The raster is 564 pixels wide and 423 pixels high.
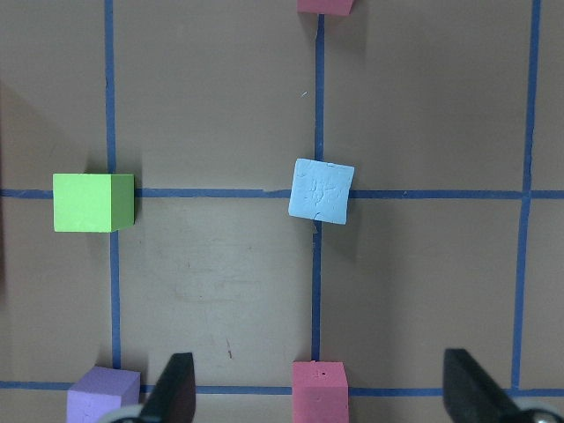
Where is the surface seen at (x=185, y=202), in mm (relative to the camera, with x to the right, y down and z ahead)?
(-118, -10, 478)

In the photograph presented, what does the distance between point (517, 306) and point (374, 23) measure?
37.0 centimetres

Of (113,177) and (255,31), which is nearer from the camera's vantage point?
(113,177)

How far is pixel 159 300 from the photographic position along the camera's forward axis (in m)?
0.488

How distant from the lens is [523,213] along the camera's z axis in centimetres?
47.4

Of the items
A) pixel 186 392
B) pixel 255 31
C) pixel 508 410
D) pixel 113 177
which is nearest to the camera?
pixel 508 410

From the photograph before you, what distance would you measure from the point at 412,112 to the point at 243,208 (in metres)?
0.224

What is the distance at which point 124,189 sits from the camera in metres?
0.450

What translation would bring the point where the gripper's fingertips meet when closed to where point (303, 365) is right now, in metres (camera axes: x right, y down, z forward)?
(0.009, 0.124, 0.322)

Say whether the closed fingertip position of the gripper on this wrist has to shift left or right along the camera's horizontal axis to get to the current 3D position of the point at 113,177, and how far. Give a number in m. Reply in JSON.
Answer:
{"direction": "left", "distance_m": 0.192}

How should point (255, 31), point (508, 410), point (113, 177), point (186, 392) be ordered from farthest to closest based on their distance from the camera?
point (255, 31)
point (113, 177)
point (186, 392)
point (508, 410)

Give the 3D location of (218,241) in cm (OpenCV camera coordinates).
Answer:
(-7.9, 3.7, 48.1)

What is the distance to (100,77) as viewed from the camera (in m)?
0.468

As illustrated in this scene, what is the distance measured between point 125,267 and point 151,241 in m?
0.045

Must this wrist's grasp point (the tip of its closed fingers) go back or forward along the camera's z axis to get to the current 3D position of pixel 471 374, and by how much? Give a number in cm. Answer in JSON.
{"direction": "back", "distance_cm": 3.5}

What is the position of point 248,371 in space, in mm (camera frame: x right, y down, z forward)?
(-45, 195, 493)

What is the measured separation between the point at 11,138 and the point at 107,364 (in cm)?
29.1

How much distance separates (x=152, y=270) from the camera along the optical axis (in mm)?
485

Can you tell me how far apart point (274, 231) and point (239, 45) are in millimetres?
216

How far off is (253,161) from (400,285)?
0.745 ft

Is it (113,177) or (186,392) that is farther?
(113,177)

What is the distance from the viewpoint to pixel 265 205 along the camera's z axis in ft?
1.565

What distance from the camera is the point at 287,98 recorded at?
18.37 inches

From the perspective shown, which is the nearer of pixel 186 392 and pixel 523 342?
pixel 186 392

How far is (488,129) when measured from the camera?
467 millimetres

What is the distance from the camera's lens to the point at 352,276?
0.482 metres

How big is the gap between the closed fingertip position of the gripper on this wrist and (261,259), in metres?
0.324
